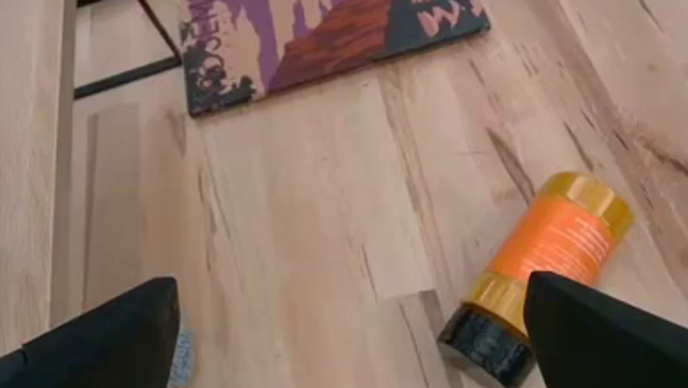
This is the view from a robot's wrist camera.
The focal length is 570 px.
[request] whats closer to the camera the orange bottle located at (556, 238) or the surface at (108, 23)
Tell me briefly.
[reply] The orange bottle located at (556, 238), by the look of it.
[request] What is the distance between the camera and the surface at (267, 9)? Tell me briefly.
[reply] It's 43.2 centimeters away.
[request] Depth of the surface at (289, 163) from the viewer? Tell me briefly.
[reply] Around 37.8 centimeters.
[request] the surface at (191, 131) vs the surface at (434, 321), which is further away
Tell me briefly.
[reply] The surface at (191, 131) is further.
